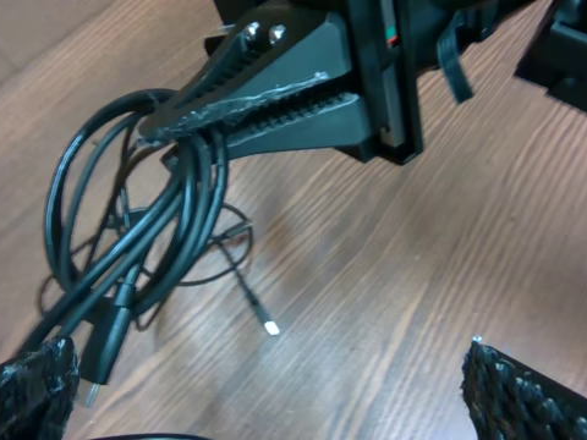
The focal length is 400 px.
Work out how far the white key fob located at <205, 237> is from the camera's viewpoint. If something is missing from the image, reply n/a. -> n/a
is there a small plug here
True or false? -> true
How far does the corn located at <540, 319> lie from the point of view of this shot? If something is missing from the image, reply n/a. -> n/a
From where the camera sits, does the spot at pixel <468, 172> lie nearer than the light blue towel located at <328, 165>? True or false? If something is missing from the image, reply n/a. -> n/a
